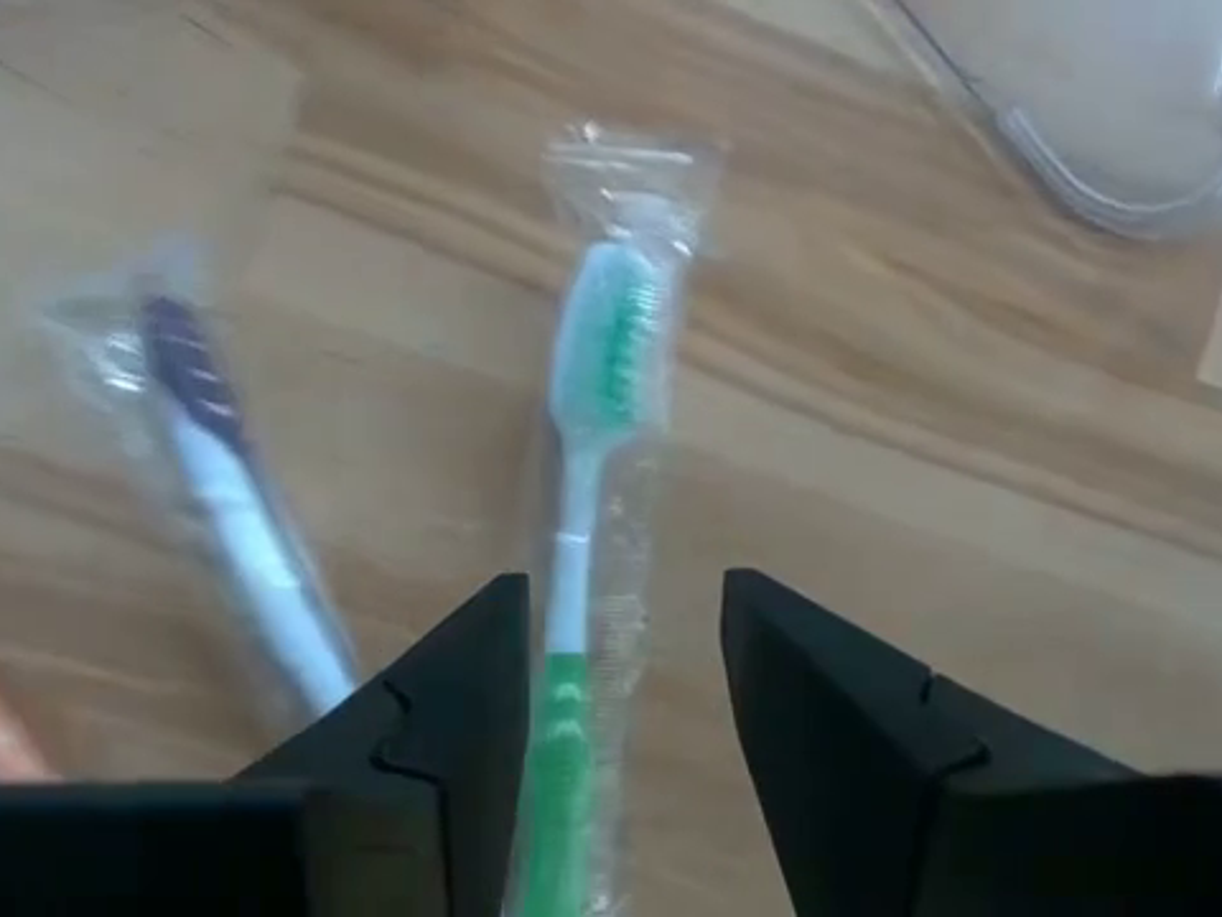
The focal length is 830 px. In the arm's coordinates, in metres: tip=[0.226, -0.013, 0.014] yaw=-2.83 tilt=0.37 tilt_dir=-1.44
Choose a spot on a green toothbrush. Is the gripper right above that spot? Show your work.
Green toothbrush: pixel (584, 551)
Going straight down, the gripper lands at: (614, 571)
Gap right in the picture ≈ -0.005 m
Gap up in the picture ≈ 0.004 m
Picture right, in the arm's axes = (cos(yaw), sin(yaw)) = (cos(-2.83), sin(-2.83)) = (-0.952, -0.307)
Picture up, in the arm's axes = (-sin(yaw), cos(yaw)) = (0.307, -0.952)
Move = gap right × picture right + gap up × picture up = -0.005 × (-0.952, -0.307) + 0.004 × (0.307, -0.952) = (0.006, -0.002) m
New position = tip + move = (0.226, -0.013) + (0.006, -0.002) = (0.232, -0.015) m
Length of the move = √(0.006² + (-0.002)²) = 0.006 m
Lined up (within 0.02 m)? 0.006 < 0.02, so yes
